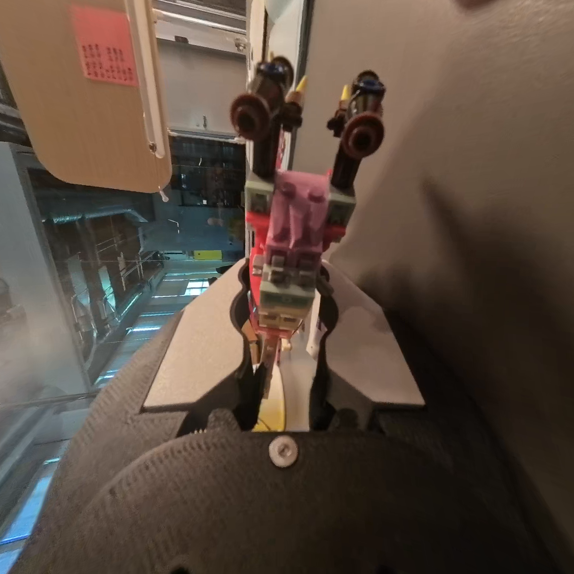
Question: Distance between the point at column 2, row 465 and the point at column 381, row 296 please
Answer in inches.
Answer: 148.3

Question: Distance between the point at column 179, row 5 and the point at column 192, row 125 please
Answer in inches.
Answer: 50.1

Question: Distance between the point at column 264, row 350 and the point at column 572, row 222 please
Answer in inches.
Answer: 4.3

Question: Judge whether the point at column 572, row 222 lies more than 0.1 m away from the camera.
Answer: no

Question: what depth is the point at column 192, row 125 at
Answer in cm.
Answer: 345.3

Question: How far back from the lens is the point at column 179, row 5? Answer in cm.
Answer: 300.3

